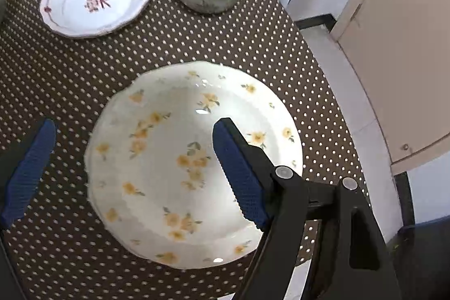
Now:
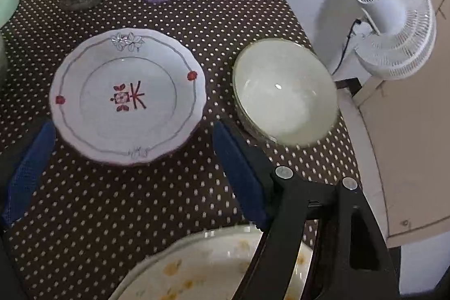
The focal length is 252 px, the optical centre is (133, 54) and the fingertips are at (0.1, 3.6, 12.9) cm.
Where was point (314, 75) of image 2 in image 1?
out of view
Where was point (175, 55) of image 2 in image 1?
out of view
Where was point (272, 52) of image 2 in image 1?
out of view
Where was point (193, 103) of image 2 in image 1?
out of view
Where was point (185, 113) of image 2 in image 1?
[137, 0]
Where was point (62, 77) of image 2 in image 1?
out of view
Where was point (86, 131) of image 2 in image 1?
[68, 24]
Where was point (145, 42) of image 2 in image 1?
out of view
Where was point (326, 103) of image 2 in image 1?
out of view
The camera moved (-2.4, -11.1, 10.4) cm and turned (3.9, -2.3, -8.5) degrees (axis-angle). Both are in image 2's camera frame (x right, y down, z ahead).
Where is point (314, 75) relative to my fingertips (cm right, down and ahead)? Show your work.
Match in image 1: out of view, so can't triangulate
Estimated depth ≈ 22.5 cm
Right of the camera ≈ 19.9 cm
Down from the camera ≈ 2.3 cm
Offset = (right, down, depth) − fingertips = (19.9, 2.3, 22.5) − (0.1, 3.6, 12.9) = (19.8, -1.3, 9.6) cm
Between the fingers? no
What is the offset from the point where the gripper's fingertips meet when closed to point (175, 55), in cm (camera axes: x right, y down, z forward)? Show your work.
Match in image 1: out of view, so can't triangulate
Estimated depth ≈ 29.7 cm
Right of the camera = (x − centre x) × depth / focal length = (175 − 133) × 29.7 / 252 = 4.9 cm
Down from the camera = (y − centre y) × depth / focal length = (55 − 54) × 29.7 / 252 = 0.1 cm
Offset = (right, down, depth) − fingertips = (4.9, 0.1, 29.7) − (0.1, 3.6, 12.9) = (4.8, -3.5, 16.8) cm
Between the fingers? no
